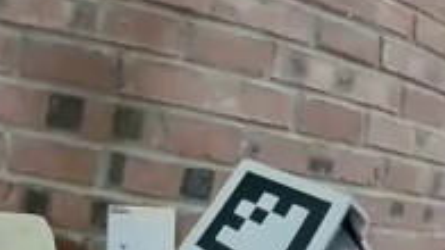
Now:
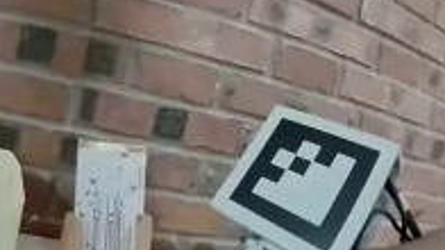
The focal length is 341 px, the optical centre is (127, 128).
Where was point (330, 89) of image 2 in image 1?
[355, 139]
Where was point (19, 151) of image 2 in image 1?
[50, 215]
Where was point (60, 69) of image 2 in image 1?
[88, 135]
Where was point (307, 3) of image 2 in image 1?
[328, 55]
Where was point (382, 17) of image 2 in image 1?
[403, 61]
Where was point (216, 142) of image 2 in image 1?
hidden
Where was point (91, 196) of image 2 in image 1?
out of view
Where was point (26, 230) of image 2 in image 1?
out of view
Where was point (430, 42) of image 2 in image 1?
out of view
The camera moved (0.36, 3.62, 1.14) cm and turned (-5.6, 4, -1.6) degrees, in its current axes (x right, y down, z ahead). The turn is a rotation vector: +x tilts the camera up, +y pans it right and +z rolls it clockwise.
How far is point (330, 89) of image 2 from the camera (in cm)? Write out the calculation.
Same point in image 1: (355, 139)
Lens distortion: too large to triangulate
Depth ≈ 45.3 cm
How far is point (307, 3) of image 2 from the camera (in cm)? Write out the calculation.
Same point in image 1: (328, 55)
Lens distortion: too large to triangulate
Depth ≈ 42.3 cm
